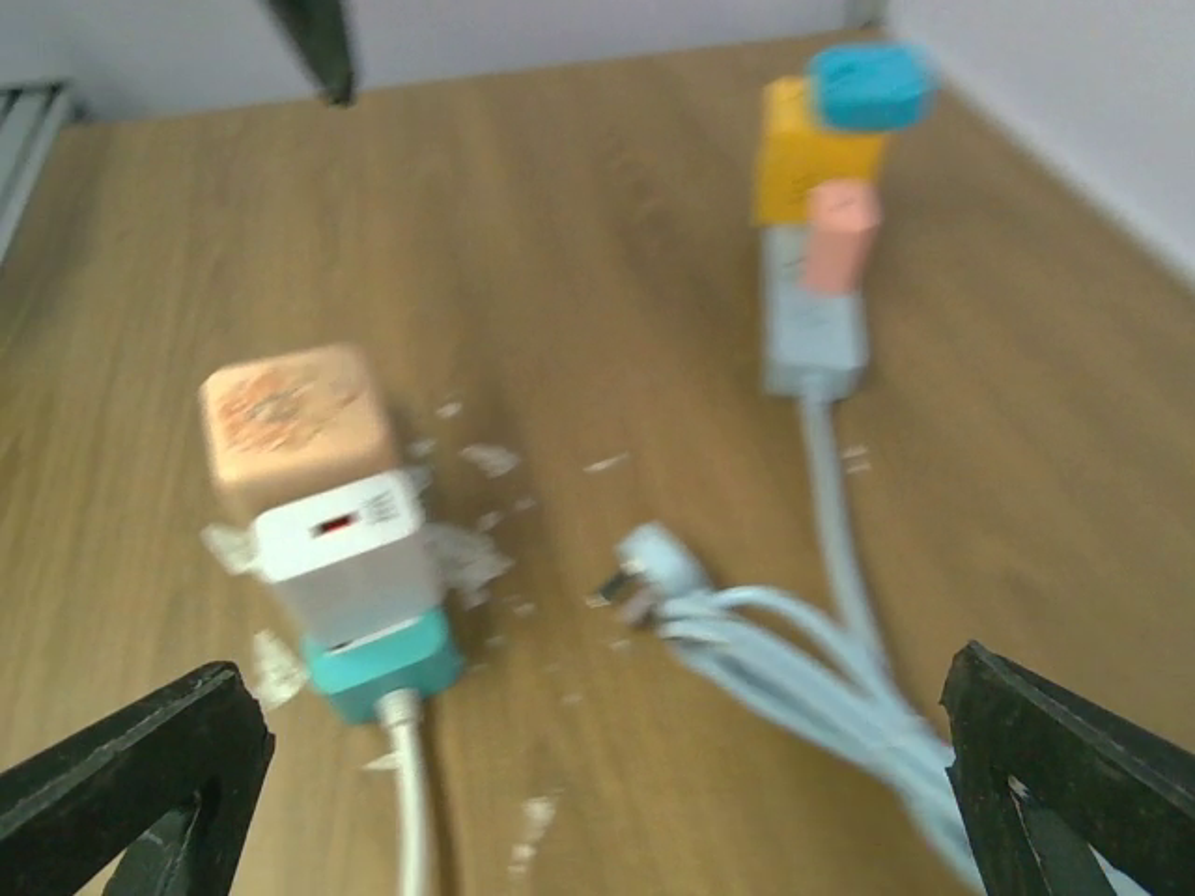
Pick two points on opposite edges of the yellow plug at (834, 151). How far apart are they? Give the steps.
Actual span ≈ 6.5 cm
Edges: (759, 151), (884, 151)
Span in the image = 884 − 759 = 125 px
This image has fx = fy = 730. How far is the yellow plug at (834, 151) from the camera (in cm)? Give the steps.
Depth = focal length × actual span / span in the image = 730 × 6.5 / 125 = 38.0 cm
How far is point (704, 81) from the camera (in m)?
0.605
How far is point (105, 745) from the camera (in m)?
0.069
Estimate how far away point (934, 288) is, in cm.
43.3
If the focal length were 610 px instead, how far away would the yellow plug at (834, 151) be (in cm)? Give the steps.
Depth = focal length × actual span / span in the image = 610 × 6.5 / 125 = 31.7 cm
